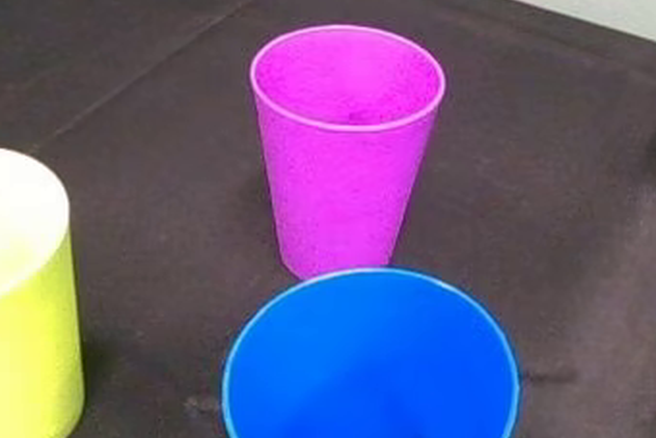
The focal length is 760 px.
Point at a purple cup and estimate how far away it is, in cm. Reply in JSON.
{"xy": [346, 93], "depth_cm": 28.9}
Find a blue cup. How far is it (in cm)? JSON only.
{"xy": [371, 383], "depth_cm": 18.6}
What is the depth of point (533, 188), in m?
0.341
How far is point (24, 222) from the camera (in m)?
0.214
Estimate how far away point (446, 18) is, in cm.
45.0
